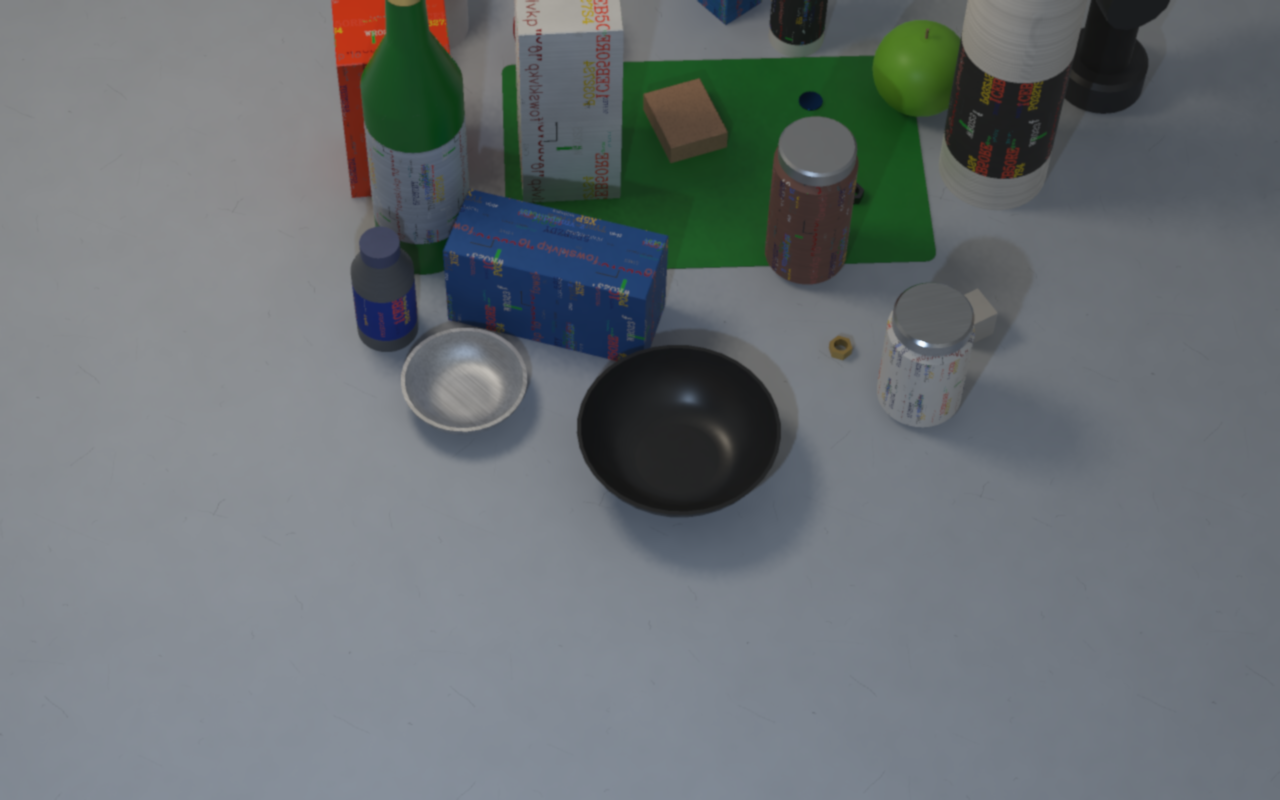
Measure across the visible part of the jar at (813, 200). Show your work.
Physical size: about 6.3 cm
Edge pixels: (770, 194), (852, 206)
Size in pixels = sqrt((852 - 770)^2 + (206 - 194)^2) = 83 px
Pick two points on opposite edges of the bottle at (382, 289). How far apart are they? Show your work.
Physical size: about 4.6 cm
Edge pixels: (353, 292), (414, 286)
Size in pixels = sqrt((414 - 353)^2 + (292 - 286)^2) = 61 px
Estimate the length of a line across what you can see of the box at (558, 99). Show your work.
Physical size: about 8.0 cm
Edge pixels: (517, 101), (621, 98)
Size in pixels = sqrt((621 - 517)^2 + (101 - 98)^2) = 104 px
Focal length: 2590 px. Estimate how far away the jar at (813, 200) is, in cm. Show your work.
Distance = focal length * physical size / size in pixels = 2590 * 6.3 / 83 = 196.6 cm
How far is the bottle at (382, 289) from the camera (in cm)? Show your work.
Distance = focal length * physical size / size in pixels = 2590 * 4.6 / 61 = 195.3 cm
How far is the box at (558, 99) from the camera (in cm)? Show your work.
Distance = focal length * physical size / size in pixels = 2590 * 8.0 / 104 = 199.2 cm
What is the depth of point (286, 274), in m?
2.047
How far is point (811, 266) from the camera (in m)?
2.023
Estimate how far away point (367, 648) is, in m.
1.859
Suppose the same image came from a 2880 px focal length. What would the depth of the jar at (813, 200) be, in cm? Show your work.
Distance = focal length * physical size / size in pixels = 2880 * 6.3 / 83 = 218.6 cm
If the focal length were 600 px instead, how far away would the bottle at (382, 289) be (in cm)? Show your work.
Distance = focal length * physical size / size in pixels = 600 * 4.6 / 61 = 45.2 cm
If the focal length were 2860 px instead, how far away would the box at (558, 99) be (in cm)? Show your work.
Distance = focal length * physical size / size in pixels = 2860 * 8.0 / 104 = 220.0 cm
